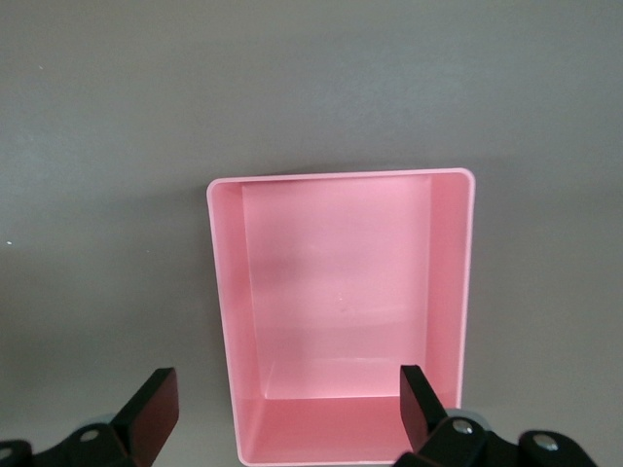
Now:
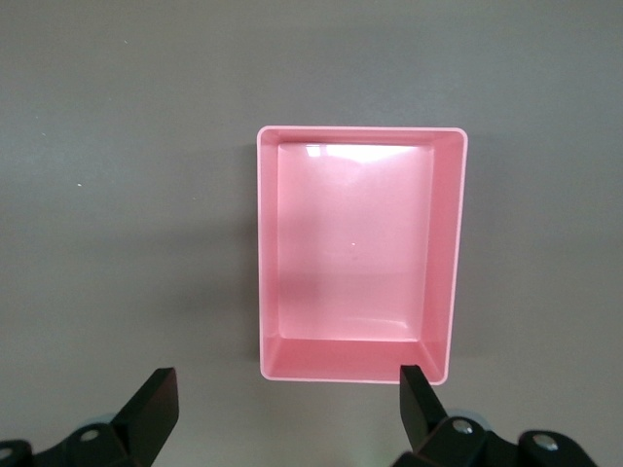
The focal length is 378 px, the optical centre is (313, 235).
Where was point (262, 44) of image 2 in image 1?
[210, 61]
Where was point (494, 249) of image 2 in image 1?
[507, 291]
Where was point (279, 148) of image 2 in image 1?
[242, 191]
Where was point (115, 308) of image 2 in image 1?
[71, 377]
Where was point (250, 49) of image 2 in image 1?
[196, 68]
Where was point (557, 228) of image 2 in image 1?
[581, 263]
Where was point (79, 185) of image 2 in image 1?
[8, 243]
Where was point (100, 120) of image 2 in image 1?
[23, 165]
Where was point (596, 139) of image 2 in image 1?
out of view
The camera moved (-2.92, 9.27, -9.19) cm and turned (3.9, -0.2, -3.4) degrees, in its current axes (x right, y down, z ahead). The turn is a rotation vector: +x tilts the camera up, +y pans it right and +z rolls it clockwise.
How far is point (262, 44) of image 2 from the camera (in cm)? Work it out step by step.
In image 1: (210, 61)
Lens distortion: small
Corrected for the turn = (210, 61) rotated by (-3.9, 0.2, 3.4) degrees = (224, 86)
Parallax in y = 86 - 44 = 42 px
Pixels from centre = 86 - 235 = -149 px
Depth = (focal length · move down - pixels from centre · move ahead) / parallax = (378 · 9.27 - (-149) · (-9.19)) / 42 = (3504.06 - 1369.31) / 42 = 2134.75 / 42 = 50.8 cm
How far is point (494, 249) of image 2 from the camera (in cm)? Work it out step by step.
In image 1: (507, 291)
Lens distortion: small
Corrected for the turn = (507, 291) rotated by (-3.9, 0.2, 3.4) degrees = (507, 329)
Parallax in y = 329 - 249 = 80 px
Pixels from centre = 329 - 235 = 94 px
Depth = (focal length · move down - pixels from centre · move ahead) / parallax = (378 · 9.27 - 94 · (-9.19)) / 80 = (3504.06 - (-863.86)) / 80 = 4367.92 / 80 = 54.6 cm
